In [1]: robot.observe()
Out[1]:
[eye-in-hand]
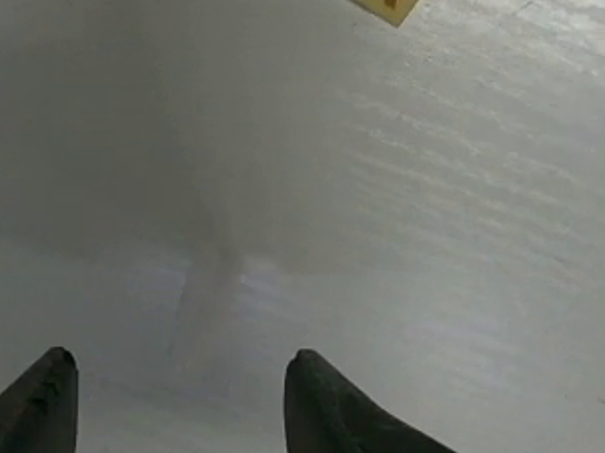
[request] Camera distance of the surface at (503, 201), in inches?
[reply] 6.6 inches
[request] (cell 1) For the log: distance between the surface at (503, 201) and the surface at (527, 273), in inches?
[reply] 0.7 inches
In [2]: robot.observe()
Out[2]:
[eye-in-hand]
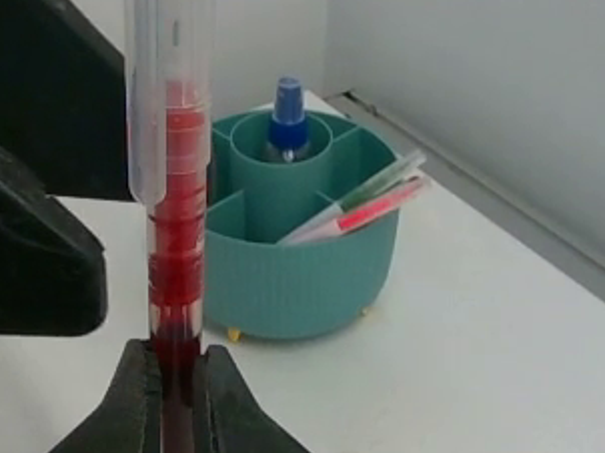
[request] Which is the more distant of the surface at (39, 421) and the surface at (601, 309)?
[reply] the surface at (601, 309)
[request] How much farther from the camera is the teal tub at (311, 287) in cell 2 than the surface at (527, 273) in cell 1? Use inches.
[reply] 11.3 inches
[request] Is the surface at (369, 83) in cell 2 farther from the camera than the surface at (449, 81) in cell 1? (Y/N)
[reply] Y
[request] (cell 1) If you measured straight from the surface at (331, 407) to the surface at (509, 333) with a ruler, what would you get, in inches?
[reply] 3.2 inches
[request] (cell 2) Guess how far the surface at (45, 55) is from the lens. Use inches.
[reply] 6.2 inches
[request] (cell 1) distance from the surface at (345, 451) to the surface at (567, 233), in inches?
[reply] 3.7 inches
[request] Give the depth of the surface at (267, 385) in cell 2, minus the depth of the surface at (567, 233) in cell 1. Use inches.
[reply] 12.2 inches
